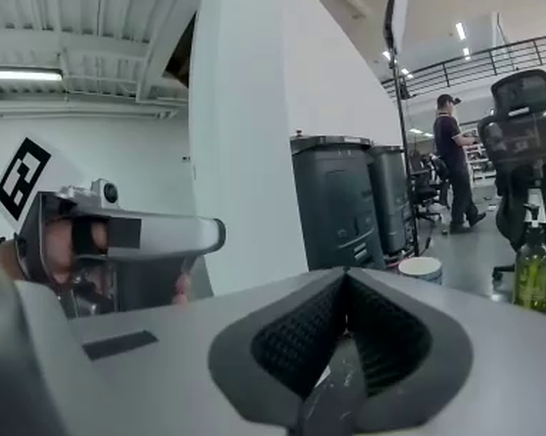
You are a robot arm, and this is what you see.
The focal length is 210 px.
### Find the real distance, not the image one, between the point at 380,163 and the point at 488,95. Tell me briefly.
Best guess: 508 centimeters.

### How far off is the point at 147,109 from whoever took this picture? Answer in a sentence.
That's 332 centimeters.

### Which one is farther, camera-wise: the point at 380,163 or the point at 413,12? Tell me briefly.
The point at 413,12, I'd say.

### Is the point at 488,95 nearer to the camera than the point at 335,205, or the other way round? Tell me briefly.
The point at 335,205, I think.

### How far is the point at 452,36 located from the point at 413,12? Tell me briefly.
Roughly 134 centimeters.

